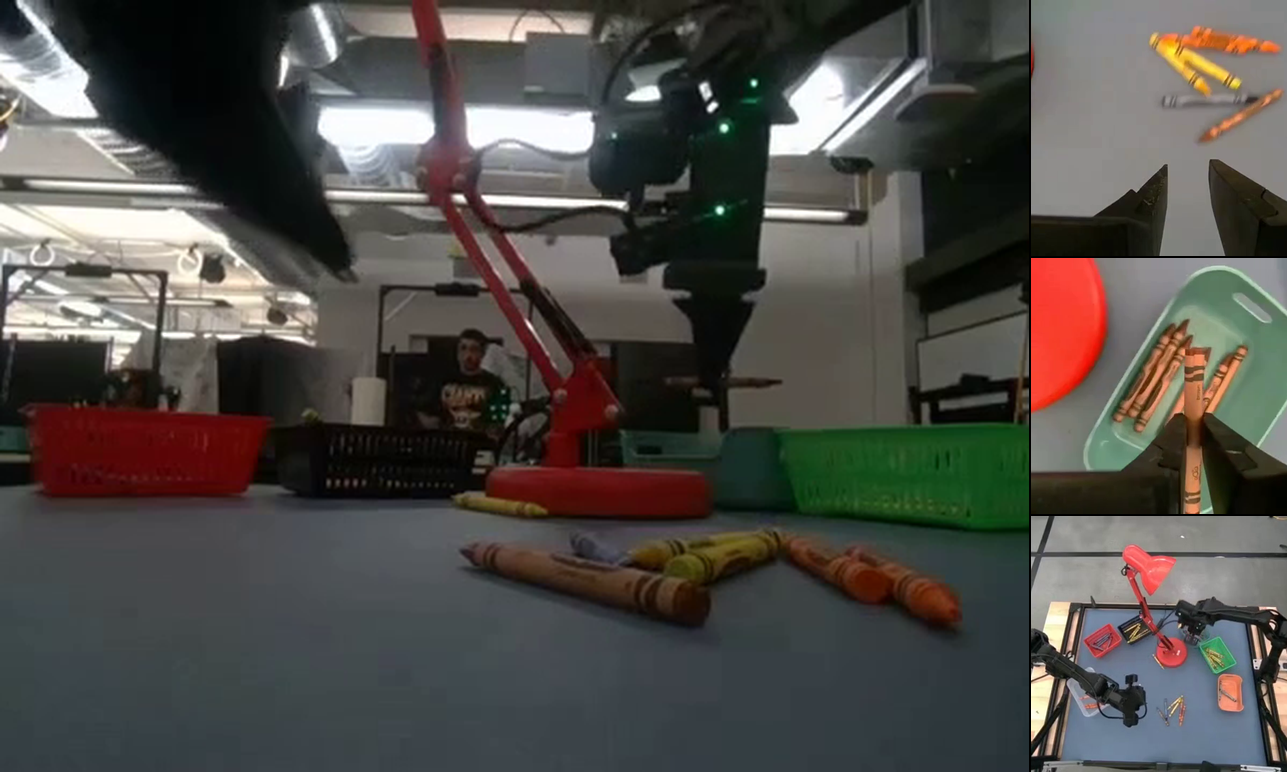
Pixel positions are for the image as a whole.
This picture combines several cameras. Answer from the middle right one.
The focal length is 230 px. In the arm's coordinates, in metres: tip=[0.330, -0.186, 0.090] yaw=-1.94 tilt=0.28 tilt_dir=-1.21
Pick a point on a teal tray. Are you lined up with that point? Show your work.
Teal tray: at (1270, 365)
Spot straight below the gripper: (1164, 391)
Offset right in the picture ~ 0.081 m
Offset up in the picture ~ 0.023 m
Picture right, in the arm's axes = (cos(yaw), sin(yaw)) = (cos(-1.94), sin(-1.94)) = (-0.361, -0.933)
Picture up, in the arm's axes = (-sin(yaw), cos(yaw)) = (0.933, -0.361)
Move = offset right * picture right + offset up * picture up = 0.081 * (-0.361, -0.933) + 0.023 * (0.933, -0.361) = (-0.008, -0.084) m
Target = tip + move = (0.330, -0.186) + (-0.008, -0.084) = (0.322, -0.270) m
Distance to move = sqrt((-0.008)**2 + (-0.084)**2) = 0.084 m
Lined up (within 0.02 m)? 0.084 >= 0.02, so no
